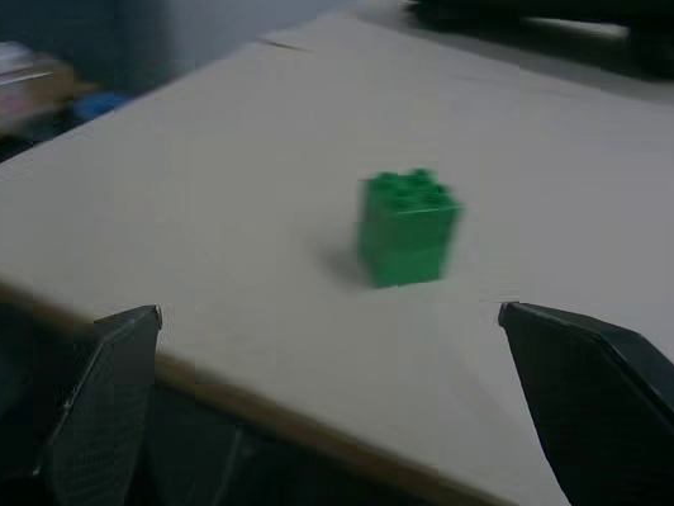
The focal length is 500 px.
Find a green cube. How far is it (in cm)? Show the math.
Location: (408, 228)
Edge pixels: (408, 173), (408, 284)
Span in the image = 284 - 173 = 111 px
Physical span: about 4.6 cm
Depth = focal length * physical span / span in the image = 500 * 4.6 / 111 = 20.7 cm
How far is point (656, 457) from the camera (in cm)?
6.1
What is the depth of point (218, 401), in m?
0.188
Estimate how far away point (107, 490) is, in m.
0.070
